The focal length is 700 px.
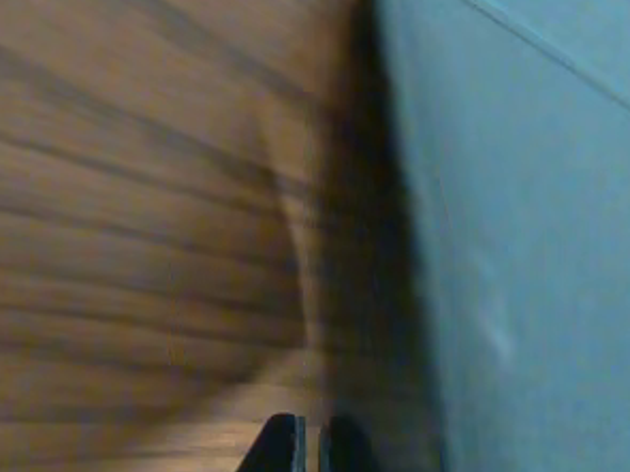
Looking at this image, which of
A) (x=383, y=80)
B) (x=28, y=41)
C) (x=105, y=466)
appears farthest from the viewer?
(x=383, y=80)

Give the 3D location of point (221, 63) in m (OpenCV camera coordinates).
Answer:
(-0.013, -0.024, 0.093)

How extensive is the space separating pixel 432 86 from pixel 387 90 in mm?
12

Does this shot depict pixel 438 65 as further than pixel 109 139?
Yes

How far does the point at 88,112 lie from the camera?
3.24 inches

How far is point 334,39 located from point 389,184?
0.094ft

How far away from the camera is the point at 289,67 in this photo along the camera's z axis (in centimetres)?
10.2

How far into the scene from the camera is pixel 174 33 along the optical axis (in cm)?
8.7

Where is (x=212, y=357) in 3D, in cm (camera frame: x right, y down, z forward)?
(-1.5, 1.8, 10.5)

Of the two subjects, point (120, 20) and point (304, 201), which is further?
point (304, 201)

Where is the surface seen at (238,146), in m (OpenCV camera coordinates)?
(-0.011, -0.013, 0.099)

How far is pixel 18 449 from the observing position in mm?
86

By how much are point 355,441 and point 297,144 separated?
45mm

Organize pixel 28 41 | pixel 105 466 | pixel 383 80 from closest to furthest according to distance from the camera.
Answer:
pixel 28 41, pixel 105 466, pixel 383 80

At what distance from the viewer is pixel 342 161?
114 millimetres

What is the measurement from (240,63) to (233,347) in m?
0.04

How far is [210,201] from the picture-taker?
3.84 inches

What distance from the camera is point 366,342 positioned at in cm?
12.8

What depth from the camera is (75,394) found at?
0.09m

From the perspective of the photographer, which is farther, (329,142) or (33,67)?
(329,142)

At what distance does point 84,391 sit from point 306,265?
0.04 metres

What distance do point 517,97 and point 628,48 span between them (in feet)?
0.19

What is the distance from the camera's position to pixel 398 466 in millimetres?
139
